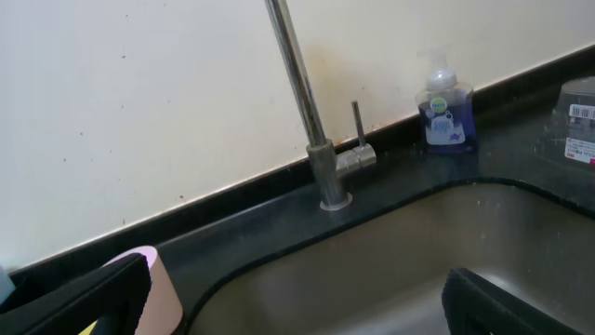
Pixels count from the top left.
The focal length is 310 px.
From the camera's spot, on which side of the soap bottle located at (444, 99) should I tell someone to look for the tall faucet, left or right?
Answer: left
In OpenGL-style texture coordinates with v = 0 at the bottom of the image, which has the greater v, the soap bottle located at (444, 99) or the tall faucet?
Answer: the soap bottle
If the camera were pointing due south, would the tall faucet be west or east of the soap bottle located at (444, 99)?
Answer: east
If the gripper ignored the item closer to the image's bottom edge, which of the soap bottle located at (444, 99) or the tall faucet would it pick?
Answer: the soap bottle
